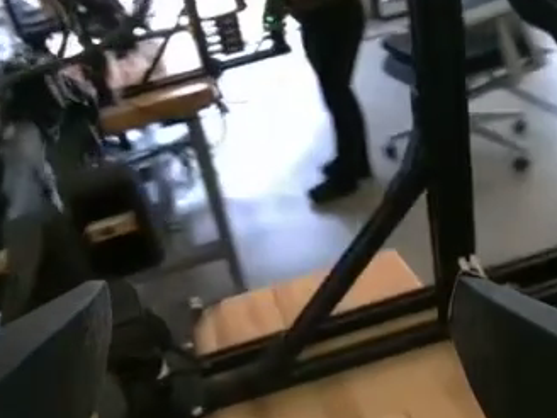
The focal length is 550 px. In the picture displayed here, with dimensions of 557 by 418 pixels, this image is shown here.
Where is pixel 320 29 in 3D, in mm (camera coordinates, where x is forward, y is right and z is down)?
(2297, 166, -742)

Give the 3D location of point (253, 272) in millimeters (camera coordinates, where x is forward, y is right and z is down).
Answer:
(2305, -109, 266)

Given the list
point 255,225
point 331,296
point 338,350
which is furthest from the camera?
point 255,225

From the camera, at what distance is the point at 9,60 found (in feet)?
0.98

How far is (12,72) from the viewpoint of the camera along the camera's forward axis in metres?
0.30

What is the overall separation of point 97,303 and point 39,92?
28.2cm

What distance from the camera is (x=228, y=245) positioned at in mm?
2469

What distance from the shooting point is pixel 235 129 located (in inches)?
144.33

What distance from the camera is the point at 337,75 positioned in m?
2.41

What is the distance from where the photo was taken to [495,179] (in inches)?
99.57

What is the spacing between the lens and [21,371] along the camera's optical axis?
0.224 feet

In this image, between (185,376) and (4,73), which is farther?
(185,376)

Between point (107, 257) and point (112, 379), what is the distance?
0.36 meters

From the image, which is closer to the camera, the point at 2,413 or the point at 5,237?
the point at 2,413

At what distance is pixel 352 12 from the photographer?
7.547 ft

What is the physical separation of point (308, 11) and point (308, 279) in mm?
1736

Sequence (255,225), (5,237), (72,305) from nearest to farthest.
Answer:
(72,305) → (5,237) → (255,225)

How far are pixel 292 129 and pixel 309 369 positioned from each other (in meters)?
2.92

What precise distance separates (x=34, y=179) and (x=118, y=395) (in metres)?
0.39

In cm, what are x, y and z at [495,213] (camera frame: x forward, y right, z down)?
(231.9, 86.9, 1.7)

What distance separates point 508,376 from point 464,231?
51.3 centimetres

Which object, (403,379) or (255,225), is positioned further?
(255,225)

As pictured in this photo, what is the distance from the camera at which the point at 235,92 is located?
369.5cm
